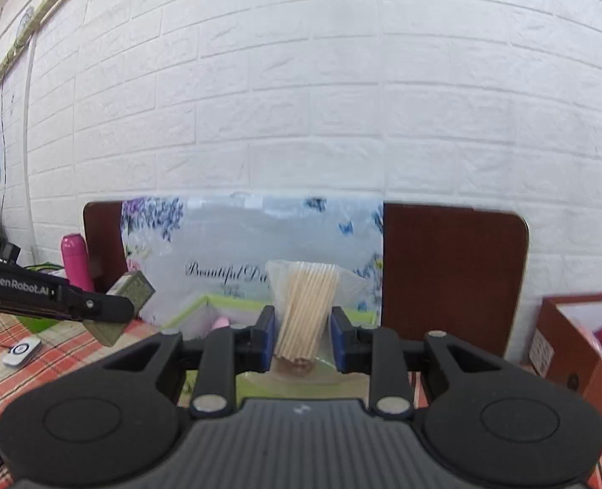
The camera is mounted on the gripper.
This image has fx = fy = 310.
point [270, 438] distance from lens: 48 mm
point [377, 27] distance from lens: 363 mm
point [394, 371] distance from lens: 71 mm
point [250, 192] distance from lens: 481 mm
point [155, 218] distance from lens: 520 mm
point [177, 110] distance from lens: 486 mm
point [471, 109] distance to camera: 358 mm
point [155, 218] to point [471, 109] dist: 542 mm
